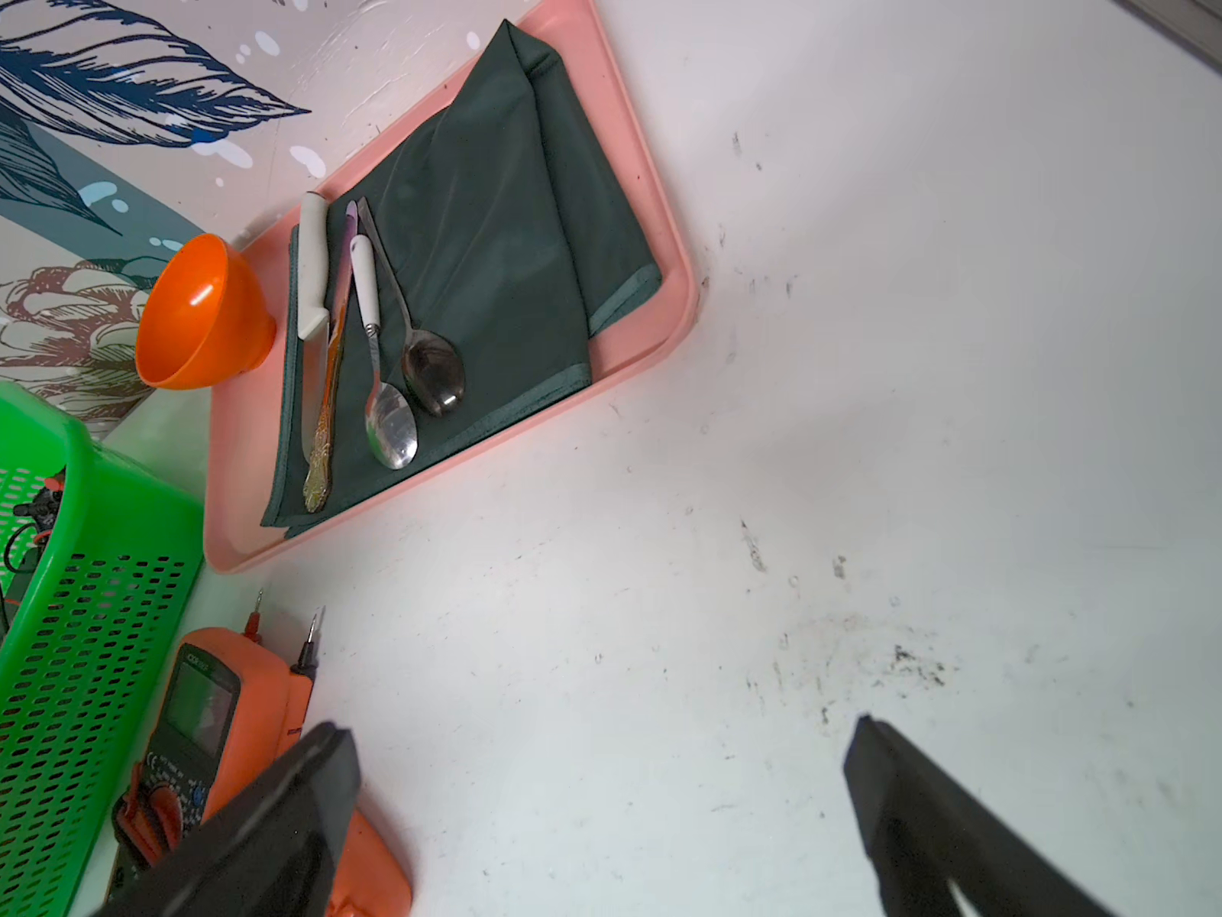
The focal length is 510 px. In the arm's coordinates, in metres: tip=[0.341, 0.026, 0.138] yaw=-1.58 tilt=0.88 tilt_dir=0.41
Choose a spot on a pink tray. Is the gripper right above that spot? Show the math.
Pink tray: pixel (632, 345)
Spot straight below the gripper: (740, 688)
Offset right in the picture ≈ -0.041 m
Offset up in the picture ≈ 0.149 m
Picture right, in the arm's axes = (cos(yaw), sin(yaw)) = (cos(-1.58), sin(-1.58)) = (-0.009, -1.000)
Picture up, in the arm's axes = (-sin(yaw), cos(yaw)) = (1.000, -0.009)
Move = offset right * picture right + offset up * picture up = -0.041 * (-0.009, -1.000) + 0.149 * (1.000, -0.009) = (0.149, 0.040) m
Goal = tip + move = (0.341, 0.026) + (0.149, 0.040) = (0.490, 0.066) m
Distance to move = sqrt(0.149^2 + 0.040^2) = 0.154 m
Lined up (within 0.02 m)? 0.154 >= 0.02, so no
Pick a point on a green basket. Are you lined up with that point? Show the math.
Green basket: pixel (37, 772)
Spot straight below the gripper: (740, 688)
Offset right in the picture ≈ -0.422 m
Offset up in the picture ≈ -0.061 m
Picture right, in the arm's axes = (cos(yaw), sin(yaw)) = (cos(-1.58), sin(-1.58)) = (-0.009, -1.000)
Picture up, in the arm's axes = (-sin(yaw), cos(yaw)) = (1.000, -0.009)
Move = offset right * picture right + offset up * picture up = -0.422 * (-0.009, -1.000) + (-0.061) * (1.000, -0.009) = (-0.057, 0.423) m
Goal = tip + move = (0.341, 0.026) + (-0.057, 0.423) = (0.284, 0.449) m
Distance to move = sqrt((-0.057)^2 + 0.423^2) = 0.427 m
Lined up (within 0.02 m)? 0.427 >= 0.02, so no
